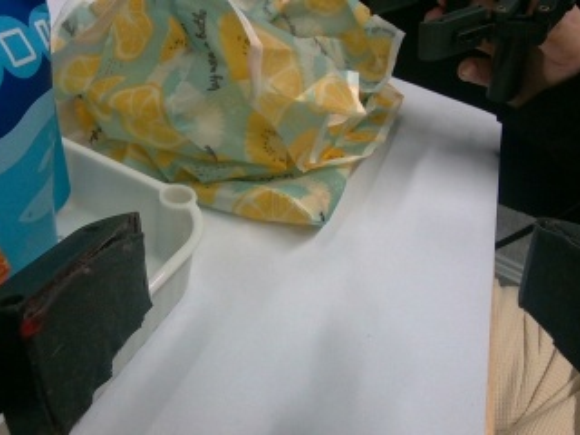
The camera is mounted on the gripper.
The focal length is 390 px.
whether the surface at (428, 357) is farther from the viewer than the surface at (399, 207)
=> no
Which object lies further away from the lens, the surface at (71, 377) or the surface at (285, 75)?
=> the surface at (285, 75)
distance camera the surface at (575, 100)
Round it.
=> 29 cm
depth of the surface at (354, 86)
Round it.
=> 23 cm
how far is it the surface at (428, 357) to the surface at (285, 75)
Round it.
=> 15 cm
Tell me the distance from the viewpoint to the surface at (154, 231). Round it.
=> 19 cm
Please compute the straight-line distance between the surface at (575, 100) and the surface at (399, 207). Round it.
=> 16 cm
how far the surface at (354, 86) from the surface at (71, 377)
Round it.
=> 20 cm
